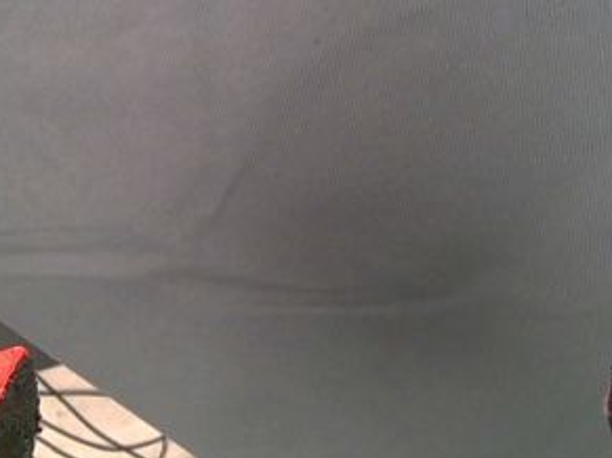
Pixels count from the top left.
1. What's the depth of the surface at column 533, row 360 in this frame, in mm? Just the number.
279
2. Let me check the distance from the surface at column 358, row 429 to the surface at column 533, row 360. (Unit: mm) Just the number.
64
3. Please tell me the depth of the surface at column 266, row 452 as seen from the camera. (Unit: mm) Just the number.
295
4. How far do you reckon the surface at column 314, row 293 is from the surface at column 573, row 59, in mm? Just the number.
107
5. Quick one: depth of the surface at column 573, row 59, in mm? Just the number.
237
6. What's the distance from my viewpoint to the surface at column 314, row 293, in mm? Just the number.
269
